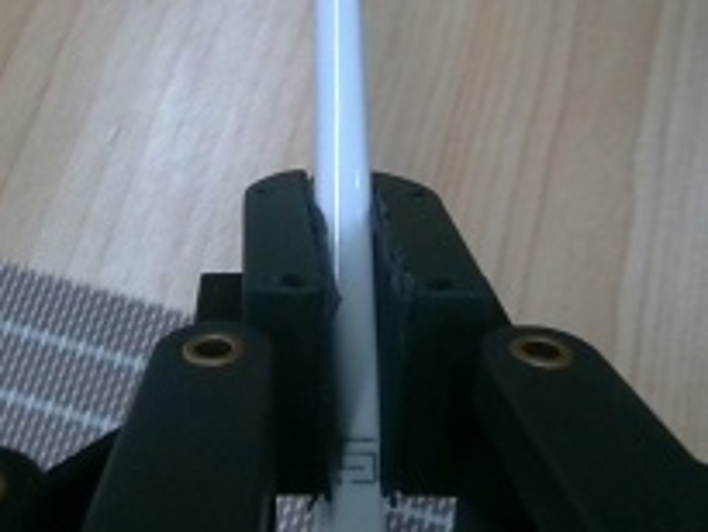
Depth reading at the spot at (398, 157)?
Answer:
6.4 in
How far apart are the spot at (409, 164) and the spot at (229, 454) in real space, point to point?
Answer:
4.3 in
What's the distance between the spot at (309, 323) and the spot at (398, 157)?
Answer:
3.4 in
